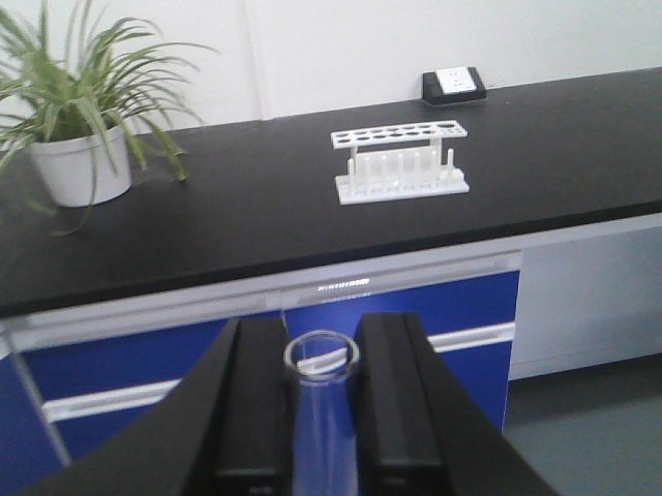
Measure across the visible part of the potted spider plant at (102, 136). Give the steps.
Physical size ≈ 34.0 cm
Endpoints: (102, 29), (102, 200)
Size in pixels = 200 − 29 = 171 px
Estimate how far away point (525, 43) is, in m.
1.398
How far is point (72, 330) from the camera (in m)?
0.746
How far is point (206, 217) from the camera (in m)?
0.852
